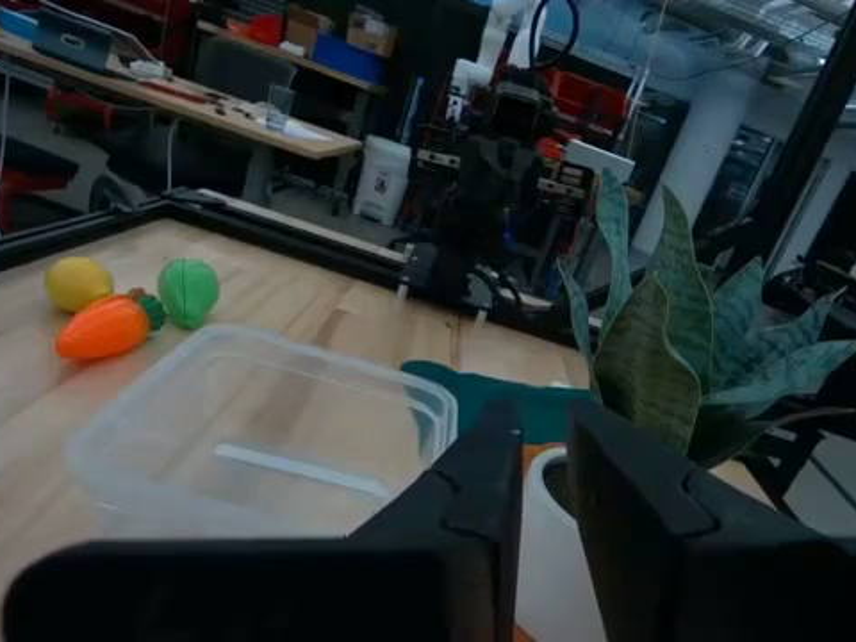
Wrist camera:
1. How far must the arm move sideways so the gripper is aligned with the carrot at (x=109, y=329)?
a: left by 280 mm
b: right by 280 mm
a
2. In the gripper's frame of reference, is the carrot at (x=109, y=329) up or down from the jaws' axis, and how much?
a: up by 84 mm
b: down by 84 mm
b
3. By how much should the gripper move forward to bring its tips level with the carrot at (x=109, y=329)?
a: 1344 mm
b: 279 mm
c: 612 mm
b
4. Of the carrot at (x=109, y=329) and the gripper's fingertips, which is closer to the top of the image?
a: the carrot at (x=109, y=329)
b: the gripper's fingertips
a
